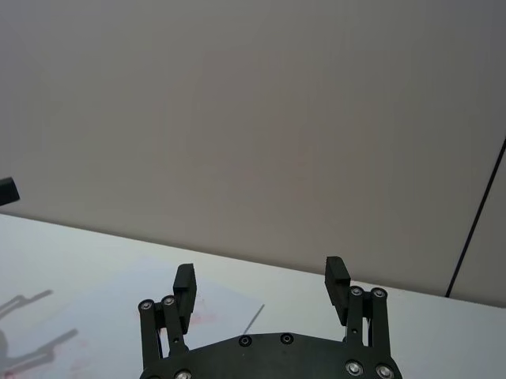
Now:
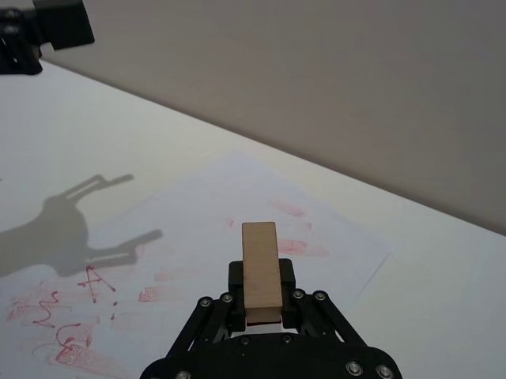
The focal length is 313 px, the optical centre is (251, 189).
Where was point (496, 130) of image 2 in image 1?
[306, 210]
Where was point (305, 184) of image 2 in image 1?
[198, 270]
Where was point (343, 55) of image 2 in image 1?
[204, 177]
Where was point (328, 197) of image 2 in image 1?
[216, 277]
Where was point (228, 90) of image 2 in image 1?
[133, 209]
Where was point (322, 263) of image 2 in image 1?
[211, 327]
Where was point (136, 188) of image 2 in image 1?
[55, 299]
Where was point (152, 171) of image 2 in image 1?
[70, 283]
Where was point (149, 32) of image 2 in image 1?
[66, 175]
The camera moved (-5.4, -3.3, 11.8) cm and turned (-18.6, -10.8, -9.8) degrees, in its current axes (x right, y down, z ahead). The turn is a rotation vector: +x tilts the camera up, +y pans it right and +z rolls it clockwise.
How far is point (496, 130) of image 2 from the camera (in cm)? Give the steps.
Match in image 1: (306, 210)
Lens distortion: small
Corrected for the turn = (306, 210) rotated by (18.6, 10.8, 9.8) degrees = (377, 121)
Disparity in x = 377 - 496 = -119 px
Pixels from centre = 377 - 251 = 126 px
Depth = (focal length × move right - pixels from centre × move ahead) / disparity = (313 × (-5.4) - 126 × 11.8) / (-119) = (-1690.2 - 1486.8) / (-119) = -3177 / (-119) = 26.7 cm
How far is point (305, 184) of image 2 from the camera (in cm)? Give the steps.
Match in image 1: (198, 270)
Lens distortion: small
Corrected for the turn = (198, 270) rotated by (18.6, 10.8, 9.8) degrees = (254, 162)
Disparity in x = 254 - 305 = -51 px
Pixels from centre = 254 - 251 = 3 px
Depth = (focal length × move right - pixels from centre × move ahead) / disparity = (313 × (-5.4) - 3 × 11.8) / (-51) = (-1690.2 - 35.4) / (-51) = -1725.6 / (-51) = 33.8 cm
